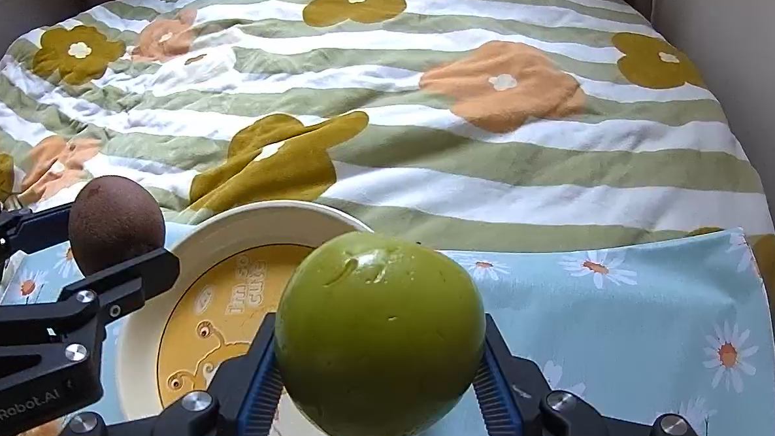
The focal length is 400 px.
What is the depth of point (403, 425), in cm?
8.9
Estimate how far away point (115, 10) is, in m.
1.040
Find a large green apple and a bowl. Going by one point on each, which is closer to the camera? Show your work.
Large green apple: pixel (379, 319), depth ≈ 8.4 cm
Bowl: pixel (238, 261), depth ≈ 27.8 cm
Comparison: 8.4 < 27.8
Answer: large green apple
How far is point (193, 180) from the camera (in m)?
0.627
